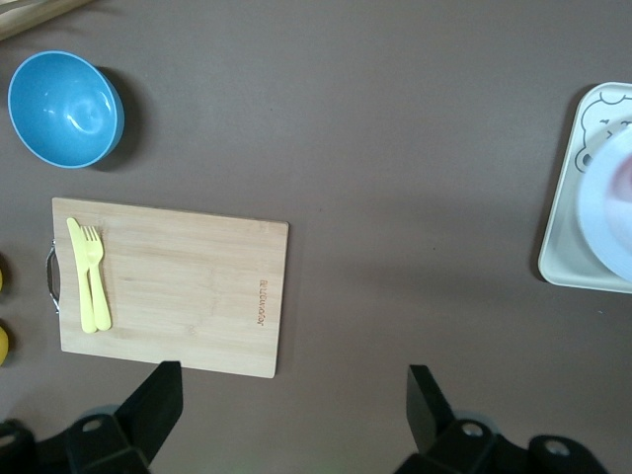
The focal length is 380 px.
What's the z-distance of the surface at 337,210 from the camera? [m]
0.527
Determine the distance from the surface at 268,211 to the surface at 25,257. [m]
0.370
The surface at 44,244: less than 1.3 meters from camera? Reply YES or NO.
YES
